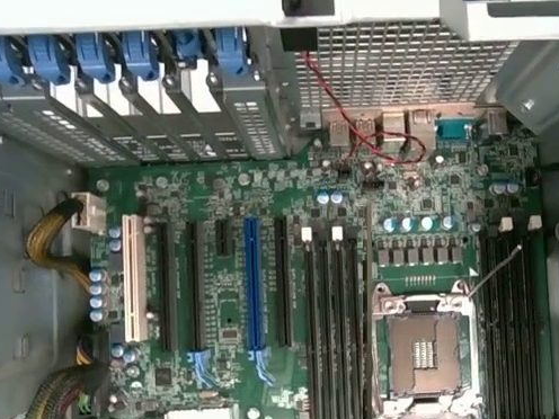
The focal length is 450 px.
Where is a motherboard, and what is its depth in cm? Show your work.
Position in the image: (282, 304)
Edges: (109, 344), (547, 304)
Apparent size = √((547 - 109)² + (344 - 304)²) = 440 px
Real size ≈ 31.0 cm
Depth = focal length × real size / apparent size = 450 × 31.0 / 440 = 31.7 cm
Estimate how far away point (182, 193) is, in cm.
31.6
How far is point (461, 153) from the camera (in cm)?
31.8
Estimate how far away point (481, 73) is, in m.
0.242
